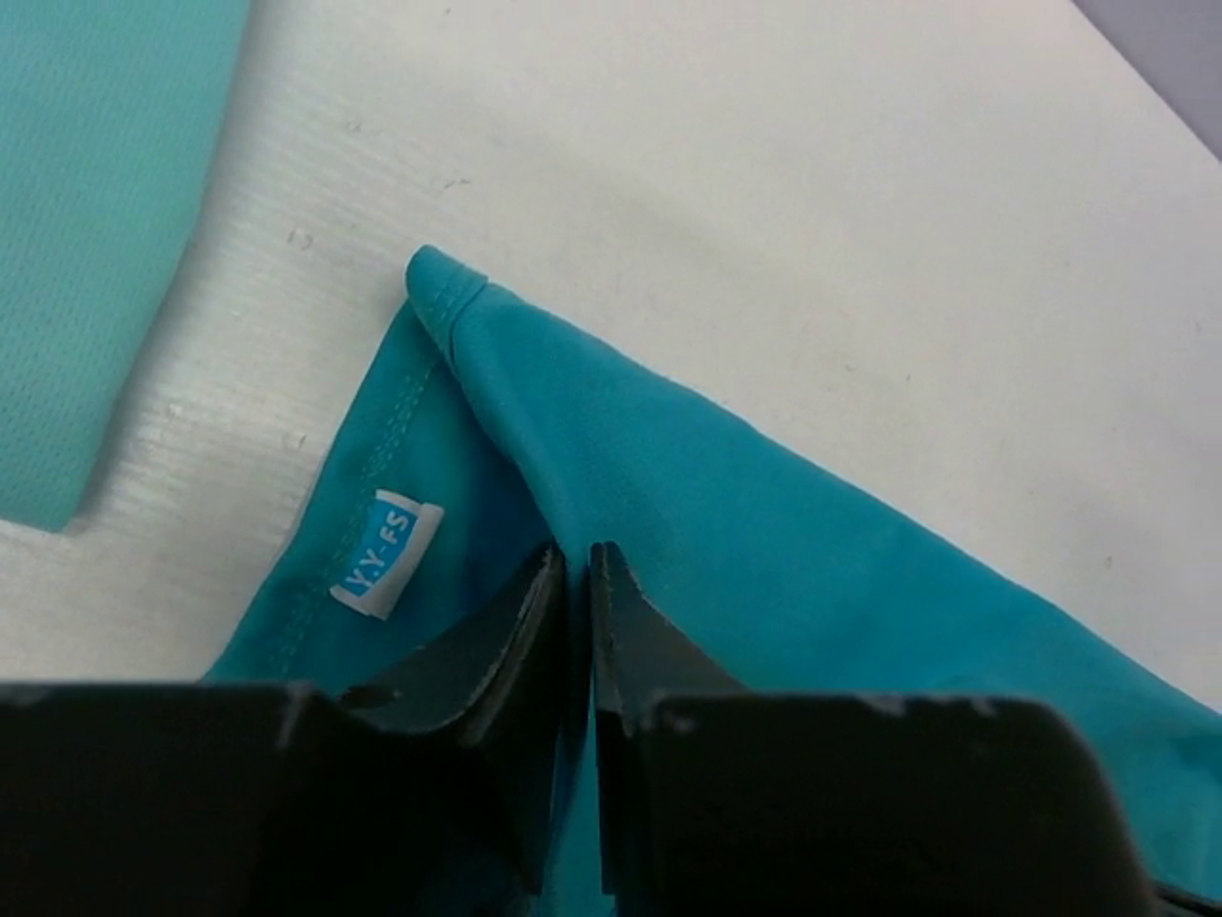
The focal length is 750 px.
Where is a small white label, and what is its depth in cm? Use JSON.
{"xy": [401, 526], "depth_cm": 16.3}
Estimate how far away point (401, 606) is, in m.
0.163
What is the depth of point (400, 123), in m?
0.174
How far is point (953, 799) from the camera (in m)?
0.030
